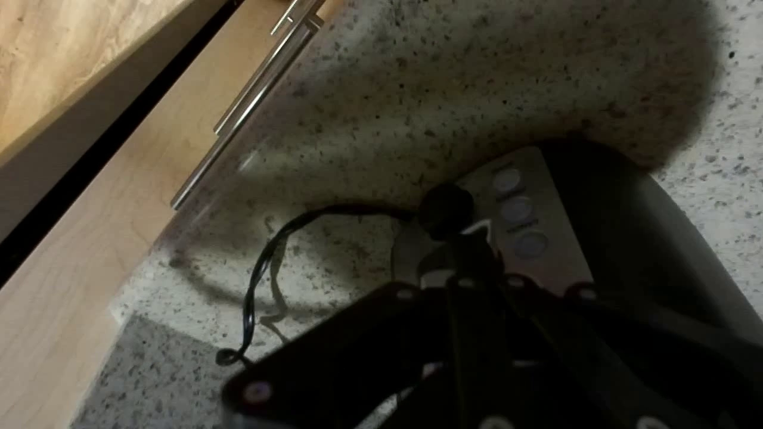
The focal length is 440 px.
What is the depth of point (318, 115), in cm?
22.8
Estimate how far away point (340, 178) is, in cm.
25.3
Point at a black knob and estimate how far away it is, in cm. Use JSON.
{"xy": [446, 209], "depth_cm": 21.0}
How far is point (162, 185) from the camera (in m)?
0.445
